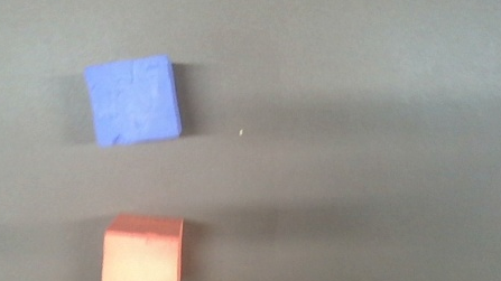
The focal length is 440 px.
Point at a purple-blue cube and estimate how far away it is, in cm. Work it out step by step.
Location: (133, 102)
Edge pixels: (92, 107), (174, 95)
Size in pixels = √((174 − 92)² + (107 − 95)²) = 83 px
True size ≈ 6.0 cm
Depth = focal length × true size / size in pixels = 440 × 6.0 / 83 = 31.8 cm
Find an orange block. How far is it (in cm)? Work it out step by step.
Location: (141, 244)
Edge pixels: (103, 258), (180, 264)
Size in pixels = √((180 − 103)² + (264 − 258)²) = 77 px
True size ≈ 6.1 cm
Depth = focal length × true size / size in pixels = 440 × 6.1 / 77 = 34.9 cm
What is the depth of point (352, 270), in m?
0.41
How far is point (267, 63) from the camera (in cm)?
36.7
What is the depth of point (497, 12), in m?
0.36
